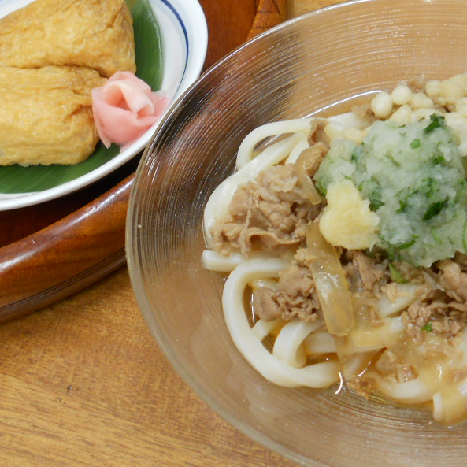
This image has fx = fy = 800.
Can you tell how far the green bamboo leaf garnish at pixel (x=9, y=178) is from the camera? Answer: 0.340m
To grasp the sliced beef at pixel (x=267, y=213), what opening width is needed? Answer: 0.037m
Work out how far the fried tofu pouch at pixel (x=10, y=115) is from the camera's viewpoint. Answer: 0.331m
